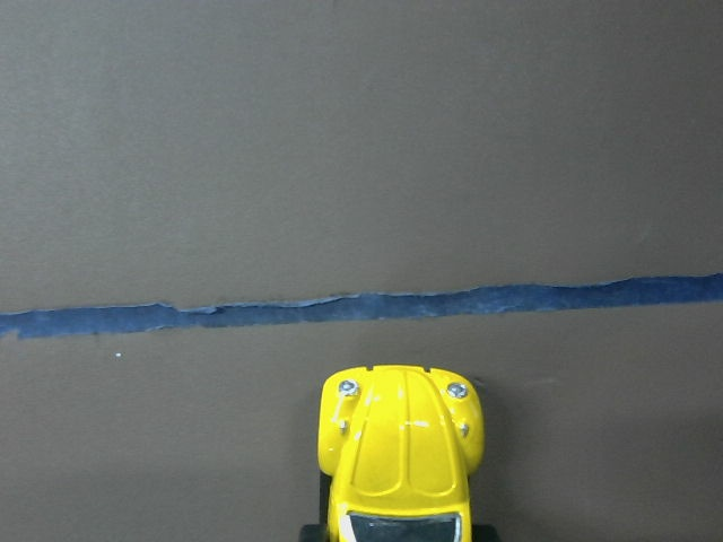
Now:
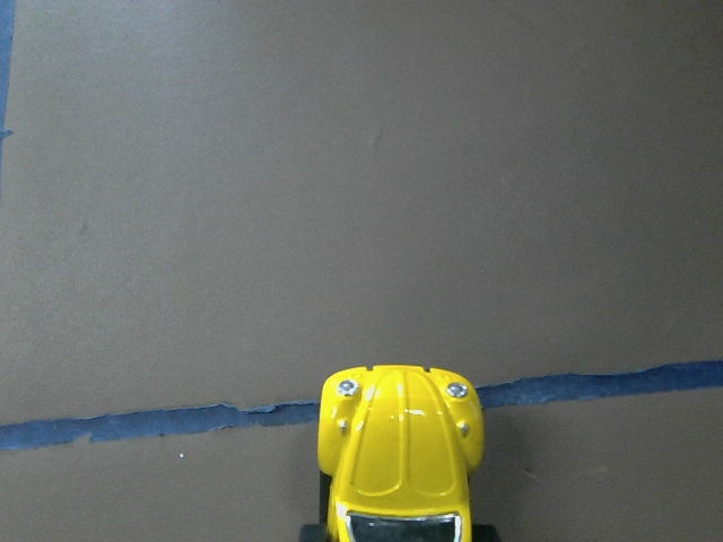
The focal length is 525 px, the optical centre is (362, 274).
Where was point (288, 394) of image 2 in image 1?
[231, 295]
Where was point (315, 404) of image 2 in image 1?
[260, 308]
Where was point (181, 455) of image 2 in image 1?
[118, 354]
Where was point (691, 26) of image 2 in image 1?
out of view
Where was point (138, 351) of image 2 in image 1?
[62, 243]
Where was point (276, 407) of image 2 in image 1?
[217, 308]
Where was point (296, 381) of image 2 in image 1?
[239, 281]
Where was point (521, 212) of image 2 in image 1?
[500, 99]
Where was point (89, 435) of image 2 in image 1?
[17, 331]
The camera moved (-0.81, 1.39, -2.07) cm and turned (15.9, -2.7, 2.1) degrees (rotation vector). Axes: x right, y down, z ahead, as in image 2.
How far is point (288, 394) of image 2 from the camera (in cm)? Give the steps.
In image 1: (231, 295)
Lens distortion: small
Without the rotation = (231, 295) rotated by (-15.9, 2.7, -2.1) degrees = (255, 450)
Shift in y = 450 - 394 = 56 px
Pixels from centre = 450 - 274 = 176 px
Depth = (focal length * move down - pixels from centre * move ahead) / shift = (525 * 1.39 - 176 * (-2.07)) / 56 = (729.75 - (-364.32)) / 56 = 1094.07 / 56 = 19.5 cm
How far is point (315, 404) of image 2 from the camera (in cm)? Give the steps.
In image 1: (260, 308)
Lens distortion: small
Without the rotation = (260, 308) rotated by (-15.9, 2.7, -2.1) degrees = (284, 464)
Shift in y = 464 - 404 = 60 px
Pixels from centre = 464 - 274 = 190 px
Depth = (focal length * move down - pixels from centre * move ahead) / shift = (525 * 1.39 - 190 * (-2.07)) / 60 = (729.75 - (-393.3)) / 60 = 1123.05 / 60 = 18.7 cm
